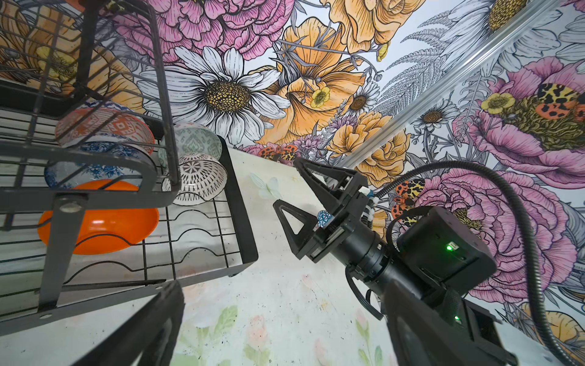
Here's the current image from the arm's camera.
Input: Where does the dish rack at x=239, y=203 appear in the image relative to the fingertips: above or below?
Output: above
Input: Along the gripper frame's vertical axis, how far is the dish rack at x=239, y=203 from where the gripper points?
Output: down 5.8 in
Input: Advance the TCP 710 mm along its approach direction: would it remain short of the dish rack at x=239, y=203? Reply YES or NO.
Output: NO
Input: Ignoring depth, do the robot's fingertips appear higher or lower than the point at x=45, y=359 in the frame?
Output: higher
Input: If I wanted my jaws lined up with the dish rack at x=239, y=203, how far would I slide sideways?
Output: left 3.8 in
